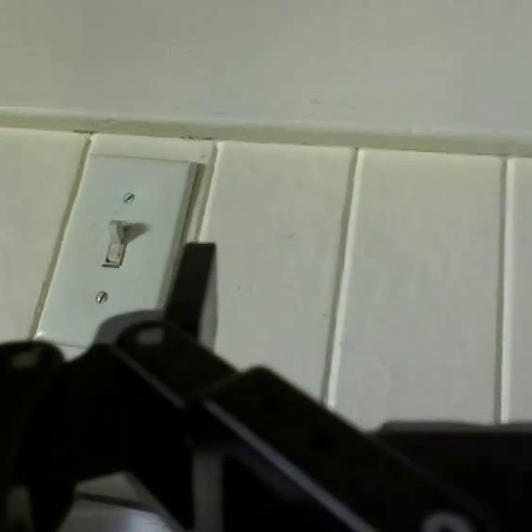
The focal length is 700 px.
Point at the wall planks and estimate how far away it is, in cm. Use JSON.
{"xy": [426, 267], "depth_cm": 36.7}
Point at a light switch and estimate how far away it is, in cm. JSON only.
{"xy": [119, 242], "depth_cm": 39.6}
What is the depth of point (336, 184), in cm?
39.5
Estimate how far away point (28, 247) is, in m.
0.41
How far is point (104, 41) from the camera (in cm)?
44.3
